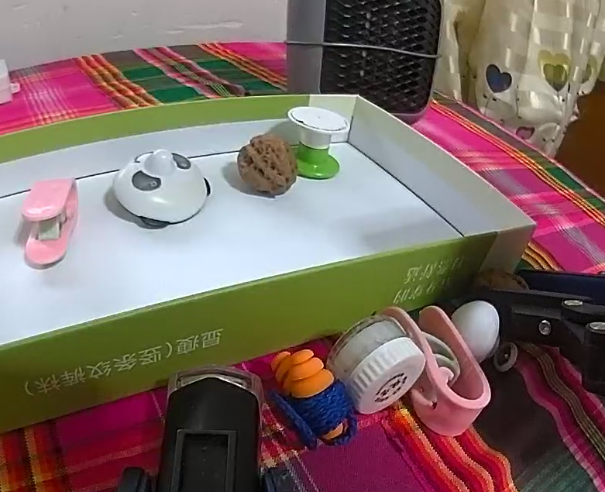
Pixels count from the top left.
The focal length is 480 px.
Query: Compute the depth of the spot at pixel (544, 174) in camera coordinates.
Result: 380mm.
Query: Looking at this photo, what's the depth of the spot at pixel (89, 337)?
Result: 109mm.
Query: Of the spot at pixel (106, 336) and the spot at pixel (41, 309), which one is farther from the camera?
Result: The spot at pixel (41, 309).
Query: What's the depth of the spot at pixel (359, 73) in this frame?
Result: 317mm.
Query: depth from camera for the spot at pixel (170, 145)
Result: 247mm.
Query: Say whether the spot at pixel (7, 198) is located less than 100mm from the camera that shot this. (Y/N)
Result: N.
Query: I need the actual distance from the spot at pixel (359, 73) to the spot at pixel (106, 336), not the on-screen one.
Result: 267mm.
